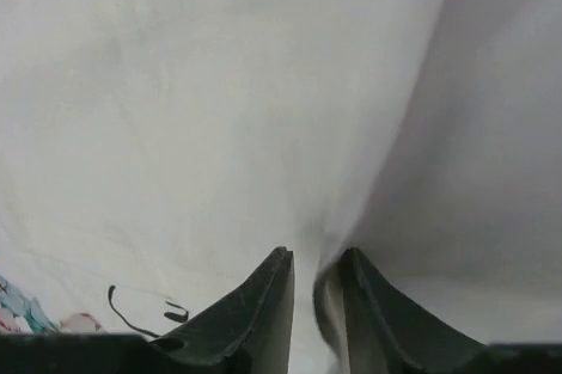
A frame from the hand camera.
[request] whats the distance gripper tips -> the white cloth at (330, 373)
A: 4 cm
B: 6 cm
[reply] B
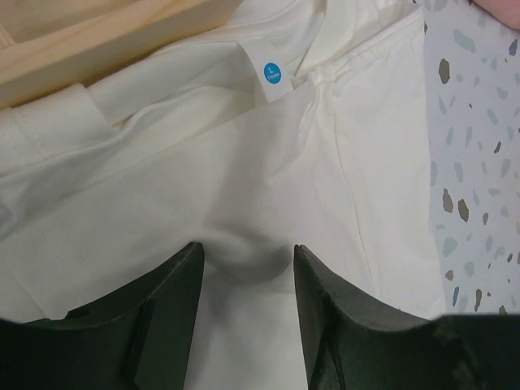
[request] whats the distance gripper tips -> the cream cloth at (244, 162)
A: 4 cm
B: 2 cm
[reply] A
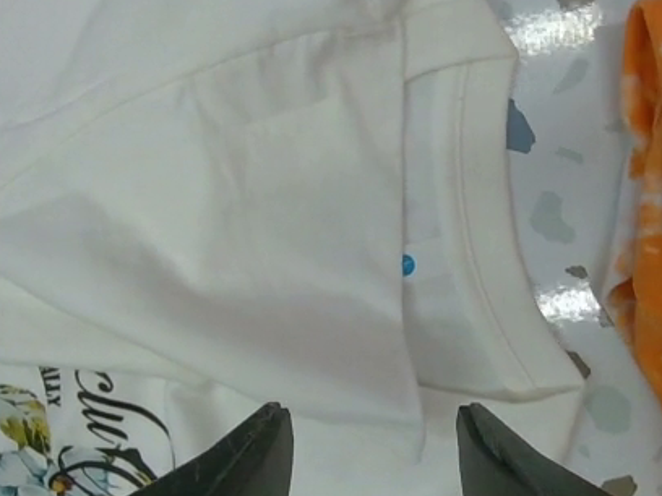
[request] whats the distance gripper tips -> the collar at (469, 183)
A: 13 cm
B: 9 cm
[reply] A
